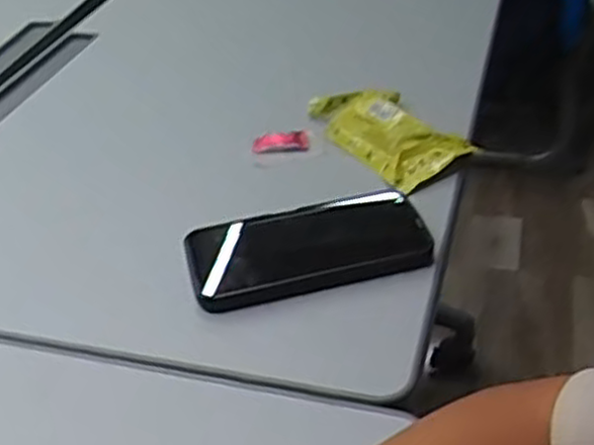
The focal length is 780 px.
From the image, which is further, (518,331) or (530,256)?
(530,256)

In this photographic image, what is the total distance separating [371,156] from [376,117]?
0.05 meters

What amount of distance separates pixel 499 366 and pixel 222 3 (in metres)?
0.71

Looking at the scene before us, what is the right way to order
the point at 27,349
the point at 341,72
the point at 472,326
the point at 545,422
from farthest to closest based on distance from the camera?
the point at 341,72 → the point at 472,326 → the point at 27,349 → the point at 545,422

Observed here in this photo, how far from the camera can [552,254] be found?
4.984ft

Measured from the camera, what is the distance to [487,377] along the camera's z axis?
4.050 feet

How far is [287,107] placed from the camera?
1.55 meters

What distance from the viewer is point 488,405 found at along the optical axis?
398 mm

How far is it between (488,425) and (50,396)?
27.2cm

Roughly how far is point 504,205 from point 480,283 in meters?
0.17

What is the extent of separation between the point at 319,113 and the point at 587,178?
1051mm

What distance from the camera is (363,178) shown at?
66.4 cm

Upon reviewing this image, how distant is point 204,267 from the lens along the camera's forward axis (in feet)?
1.87

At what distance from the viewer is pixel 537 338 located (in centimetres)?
127.2

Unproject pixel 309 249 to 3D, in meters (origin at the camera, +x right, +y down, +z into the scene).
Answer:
(0.009, 0.019, 0.547)

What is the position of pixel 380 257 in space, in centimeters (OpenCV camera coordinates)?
(5.9, 2.5, 55.0)

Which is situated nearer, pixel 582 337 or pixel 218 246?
pixel 218 246

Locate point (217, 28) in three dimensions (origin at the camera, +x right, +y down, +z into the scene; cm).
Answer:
(-12.5, -30.3, 122.6)

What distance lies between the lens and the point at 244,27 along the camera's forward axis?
123.7 centimetres

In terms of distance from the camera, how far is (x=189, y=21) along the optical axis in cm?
120.3

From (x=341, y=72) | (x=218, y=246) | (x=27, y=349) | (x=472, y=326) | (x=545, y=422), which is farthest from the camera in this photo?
(x=341, y=72)

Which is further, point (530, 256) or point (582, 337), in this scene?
point (530, 256)

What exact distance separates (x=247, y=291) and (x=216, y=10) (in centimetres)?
74.2
